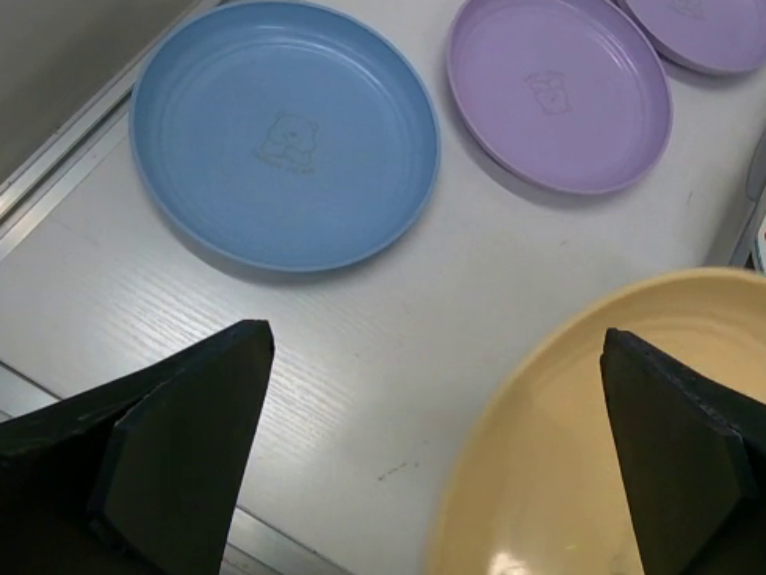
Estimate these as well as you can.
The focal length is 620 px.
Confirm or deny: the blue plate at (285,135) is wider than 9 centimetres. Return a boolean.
true
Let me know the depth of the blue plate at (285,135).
421 millimetres
